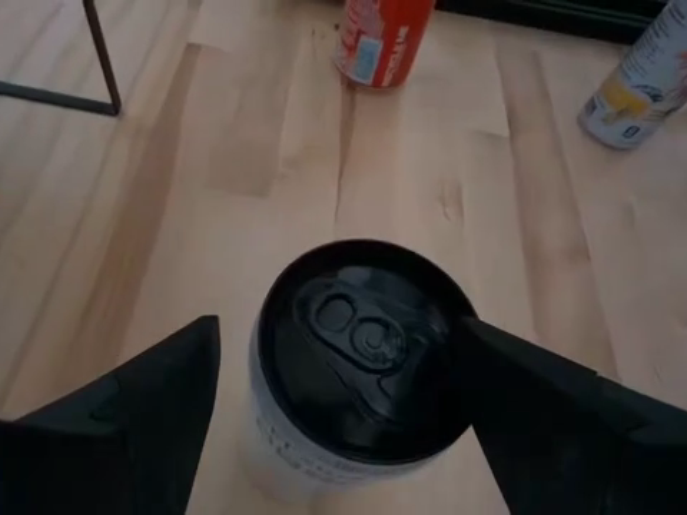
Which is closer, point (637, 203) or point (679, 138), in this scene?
point (637, 203)

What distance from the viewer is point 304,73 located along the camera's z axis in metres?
0.388

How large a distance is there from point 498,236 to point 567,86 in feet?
0.664

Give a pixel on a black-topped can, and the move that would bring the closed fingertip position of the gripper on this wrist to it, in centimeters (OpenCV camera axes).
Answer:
(365, 356), offset (0.4, 0.3, -0.1)

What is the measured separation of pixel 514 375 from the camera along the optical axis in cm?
8.3

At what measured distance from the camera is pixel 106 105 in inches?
12.93

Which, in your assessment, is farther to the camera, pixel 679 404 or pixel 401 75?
pixel 401 75

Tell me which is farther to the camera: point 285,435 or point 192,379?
point 285,435

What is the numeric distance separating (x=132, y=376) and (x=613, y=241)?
1.216ft

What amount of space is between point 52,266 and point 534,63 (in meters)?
0.445

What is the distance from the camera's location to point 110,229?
280 millimetres

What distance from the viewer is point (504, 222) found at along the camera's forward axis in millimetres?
347

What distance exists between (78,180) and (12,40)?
0.158 meters

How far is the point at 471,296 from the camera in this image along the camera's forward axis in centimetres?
30.9

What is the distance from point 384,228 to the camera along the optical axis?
323mm

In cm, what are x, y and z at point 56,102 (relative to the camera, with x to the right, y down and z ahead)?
(-21.1, -11.4, 32.2)

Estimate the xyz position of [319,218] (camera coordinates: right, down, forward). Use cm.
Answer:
(-1.7, -2.7, 31.6)

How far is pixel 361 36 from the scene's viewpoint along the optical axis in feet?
1.145
